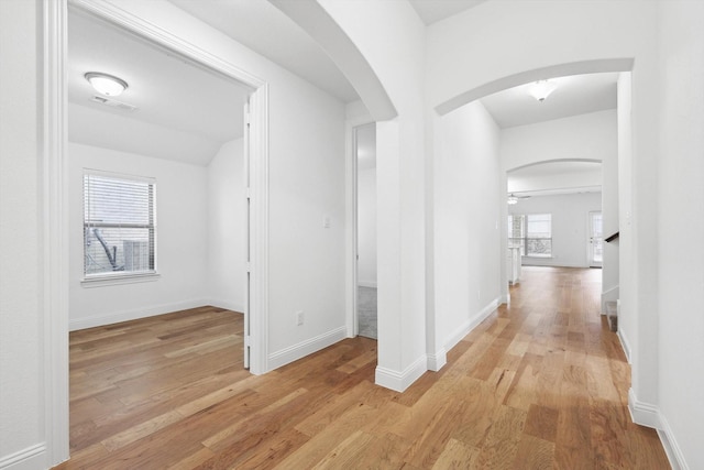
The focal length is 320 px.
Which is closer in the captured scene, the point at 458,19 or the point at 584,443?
the point at 584,443

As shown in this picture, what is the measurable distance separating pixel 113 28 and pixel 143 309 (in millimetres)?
3733

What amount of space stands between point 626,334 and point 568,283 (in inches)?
192

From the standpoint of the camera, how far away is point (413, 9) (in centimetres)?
239

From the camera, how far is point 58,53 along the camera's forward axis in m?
1.47

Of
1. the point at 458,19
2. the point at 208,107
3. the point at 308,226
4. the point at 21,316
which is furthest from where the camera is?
the point at 208,107

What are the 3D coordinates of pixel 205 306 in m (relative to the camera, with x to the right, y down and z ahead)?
(-2.36, 1.15, 5.07)

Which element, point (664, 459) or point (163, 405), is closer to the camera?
point (664, 459)

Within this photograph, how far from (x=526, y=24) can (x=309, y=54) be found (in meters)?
1.60

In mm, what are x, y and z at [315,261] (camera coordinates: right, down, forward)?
(-362, 259, 3102)

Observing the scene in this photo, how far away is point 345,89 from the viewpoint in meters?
3.20

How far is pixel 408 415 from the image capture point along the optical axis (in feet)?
6.26

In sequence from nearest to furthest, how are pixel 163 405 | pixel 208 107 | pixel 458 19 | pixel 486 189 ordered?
1. pixel 163 405
2. pixel 458 19
3. pixel 208 107
4. pixel 486 189

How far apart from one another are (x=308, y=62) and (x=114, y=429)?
2.93 meters

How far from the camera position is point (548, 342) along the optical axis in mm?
3186

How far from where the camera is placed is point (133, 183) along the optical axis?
4.47 meters

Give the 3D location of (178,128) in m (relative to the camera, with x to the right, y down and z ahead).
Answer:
(-2.29, -1.41, 4.18)

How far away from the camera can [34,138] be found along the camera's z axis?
1400mm

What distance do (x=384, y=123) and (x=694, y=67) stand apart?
153 cm

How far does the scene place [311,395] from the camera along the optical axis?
2158mm

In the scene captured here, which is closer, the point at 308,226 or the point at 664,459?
the point at 664,459

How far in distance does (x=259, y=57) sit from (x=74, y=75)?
172cm

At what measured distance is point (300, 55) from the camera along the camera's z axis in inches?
103
